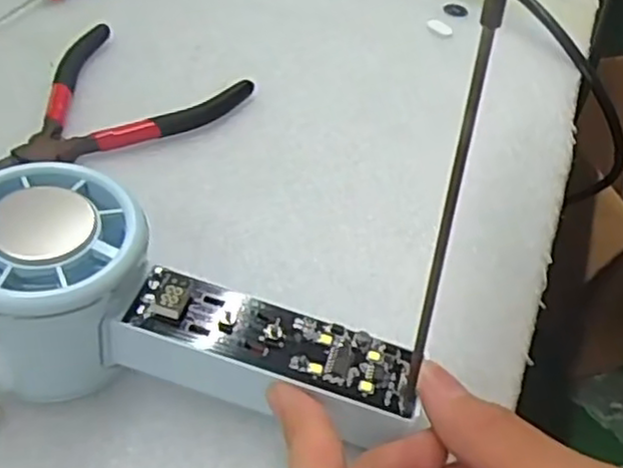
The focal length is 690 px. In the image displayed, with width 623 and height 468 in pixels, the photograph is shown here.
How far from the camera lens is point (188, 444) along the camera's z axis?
0.23 metres

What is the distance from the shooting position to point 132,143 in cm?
32.4

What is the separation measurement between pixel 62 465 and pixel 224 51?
0.24 meters

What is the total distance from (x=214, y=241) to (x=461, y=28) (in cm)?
21.6

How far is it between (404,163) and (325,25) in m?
0.13

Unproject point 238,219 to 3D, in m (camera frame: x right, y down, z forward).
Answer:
(-0.031, -0.006, 0.298)

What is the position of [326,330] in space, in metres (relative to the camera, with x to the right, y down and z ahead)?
(0.005, 0.031, 0.223)

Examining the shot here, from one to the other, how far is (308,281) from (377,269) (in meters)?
0.03

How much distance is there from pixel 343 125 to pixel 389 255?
0.09 meters

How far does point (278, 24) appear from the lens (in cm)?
40.8

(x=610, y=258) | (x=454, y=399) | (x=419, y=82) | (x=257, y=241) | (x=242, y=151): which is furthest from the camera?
(x=610, y=258)

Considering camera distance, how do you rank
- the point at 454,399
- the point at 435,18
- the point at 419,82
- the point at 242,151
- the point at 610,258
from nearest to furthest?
the point at 454,399
the point at 242,151
the point at 419,82
the point at 435,18
the point at 610,258

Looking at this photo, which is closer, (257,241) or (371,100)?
(257,241)

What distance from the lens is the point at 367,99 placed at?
0.36 m

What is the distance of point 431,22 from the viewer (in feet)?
1.35

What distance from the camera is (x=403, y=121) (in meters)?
0.35

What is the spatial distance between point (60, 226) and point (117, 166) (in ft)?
0.33

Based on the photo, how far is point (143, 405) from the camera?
0.778 ft

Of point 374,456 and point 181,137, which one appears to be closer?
point 374,456

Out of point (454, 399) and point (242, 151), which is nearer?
point (454, 399)

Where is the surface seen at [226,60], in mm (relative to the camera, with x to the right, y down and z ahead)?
(-46, -95, 379)

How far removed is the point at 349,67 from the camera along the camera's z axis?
38.3cm

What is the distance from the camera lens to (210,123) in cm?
33.7
